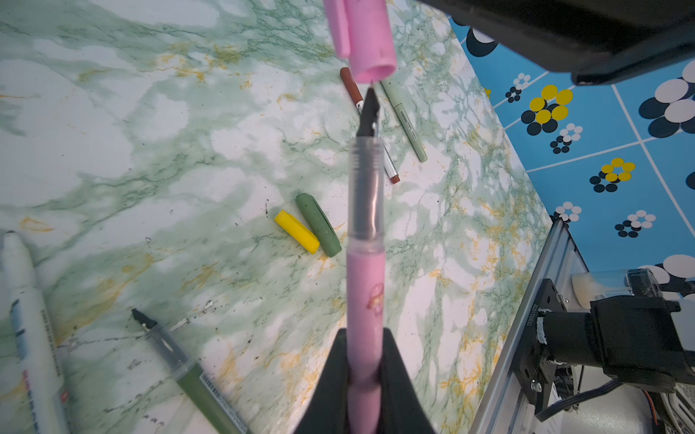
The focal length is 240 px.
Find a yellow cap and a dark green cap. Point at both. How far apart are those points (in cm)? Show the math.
Yellow cap: at (296, 230), depth ≈ 19.6 cm
Dark green cap: at (317, 224), depth ≈ 20.8 cm
Offset in the image plane ≈ 1.6 cm
Depth offset = 20.8 - 19.6 = 1.2 cm
Distance = sqrt(offset in the image plane^2 + depth offset^2) = sqrt(1.6^2 + 1.2^2) = 2.0 cm
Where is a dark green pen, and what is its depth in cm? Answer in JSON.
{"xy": [188, 371], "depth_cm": 13.8}
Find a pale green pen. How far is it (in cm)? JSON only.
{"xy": [408, 120], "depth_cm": 32.8}
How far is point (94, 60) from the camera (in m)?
0.162
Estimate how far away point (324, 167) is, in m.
0.241
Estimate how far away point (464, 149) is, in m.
0.412
